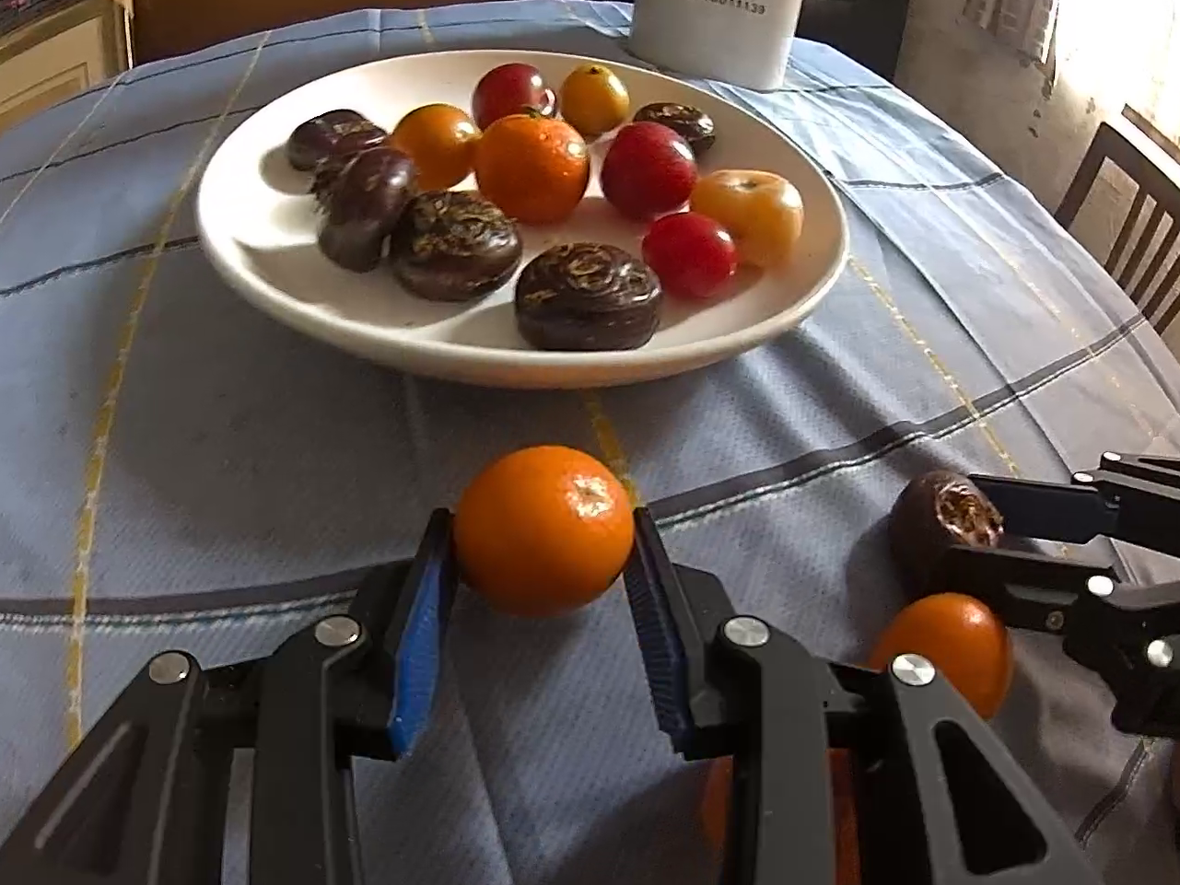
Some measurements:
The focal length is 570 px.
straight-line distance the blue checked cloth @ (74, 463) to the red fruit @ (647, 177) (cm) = 22.4
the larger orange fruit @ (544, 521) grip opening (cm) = 3.4
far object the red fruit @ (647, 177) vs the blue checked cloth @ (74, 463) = red fruit
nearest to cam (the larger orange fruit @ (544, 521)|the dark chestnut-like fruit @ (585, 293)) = larger orange fruit
